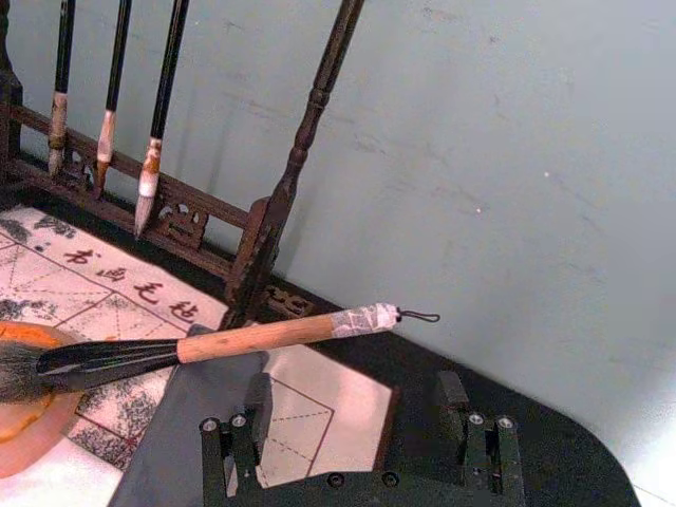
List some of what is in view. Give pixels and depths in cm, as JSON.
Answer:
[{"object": "brush", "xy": [265, 336], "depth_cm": 21.0}]

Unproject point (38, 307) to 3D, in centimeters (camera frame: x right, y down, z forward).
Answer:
(-21.6, 3.9, 30.0)

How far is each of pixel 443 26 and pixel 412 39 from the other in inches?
1.02

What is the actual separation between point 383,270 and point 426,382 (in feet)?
0.383

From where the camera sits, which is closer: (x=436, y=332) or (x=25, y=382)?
(x=25, y=382)

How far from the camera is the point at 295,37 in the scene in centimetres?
37.4

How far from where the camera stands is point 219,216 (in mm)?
310

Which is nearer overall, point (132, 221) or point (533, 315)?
point (132, 221)

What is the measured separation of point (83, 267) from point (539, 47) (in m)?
0.416

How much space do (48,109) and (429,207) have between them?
1.450ft

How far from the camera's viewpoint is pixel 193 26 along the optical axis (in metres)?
0.396

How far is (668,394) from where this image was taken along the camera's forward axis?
397 millimetres

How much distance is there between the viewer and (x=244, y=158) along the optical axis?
1.409 ft

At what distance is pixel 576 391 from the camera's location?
42.1cm

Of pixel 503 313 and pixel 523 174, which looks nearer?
pixel 523 174

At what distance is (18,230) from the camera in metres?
0.365

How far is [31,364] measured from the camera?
0.215 meters

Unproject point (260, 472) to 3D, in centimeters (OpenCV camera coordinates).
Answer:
(-4.6, 13.4, 25.4)
